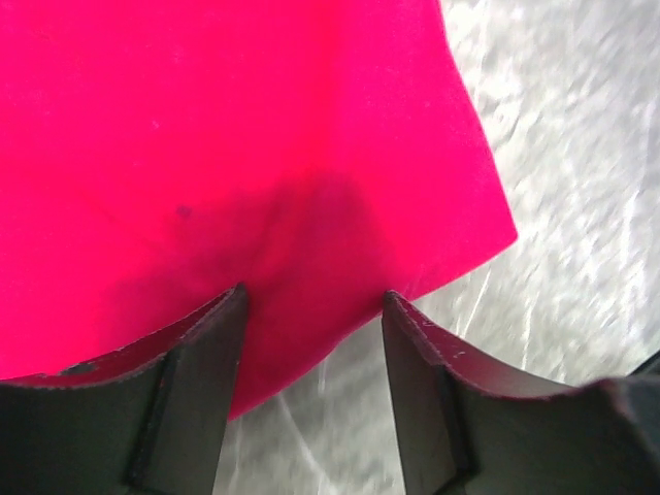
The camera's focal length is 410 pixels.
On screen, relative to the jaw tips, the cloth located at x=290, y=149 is higher.
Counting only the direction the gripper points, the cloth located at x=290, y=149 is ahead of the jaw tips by 48 millimeters.
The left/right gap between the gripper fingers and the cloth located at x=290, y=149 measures 10 millimeters to the left.
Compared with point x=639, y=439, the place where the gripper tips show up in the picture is higher.
